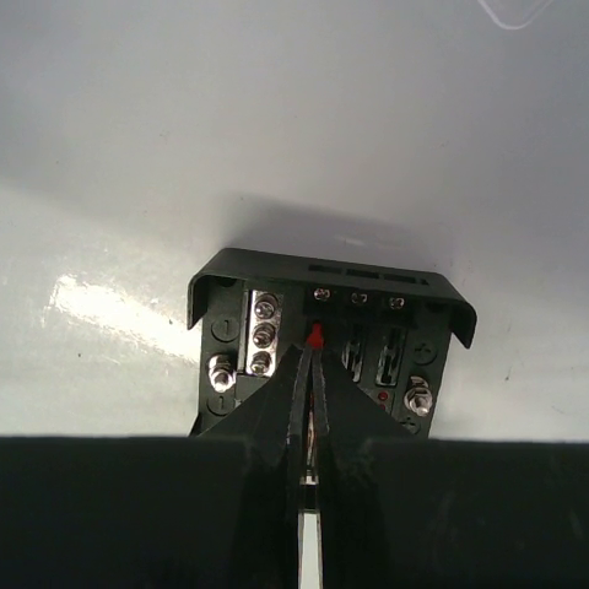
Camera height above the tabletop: 16.6 cm
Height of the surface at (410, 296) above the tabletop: 3.0 cm
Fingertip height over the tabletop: 3.2 cm
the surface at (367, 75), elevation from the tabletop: 0.0 cm
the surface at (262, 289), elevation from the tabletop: 2.5 cm
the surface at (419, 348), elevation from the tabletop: 2.4 cm
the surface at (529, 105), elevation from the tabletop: 0.0 cm
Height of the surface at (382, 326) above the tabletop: 2.6 cm
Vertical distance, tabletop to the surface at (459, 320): 2.5 cm
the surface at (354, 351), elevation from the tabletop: 2.6 cm
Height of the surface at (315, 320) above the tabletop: 2.7 cm
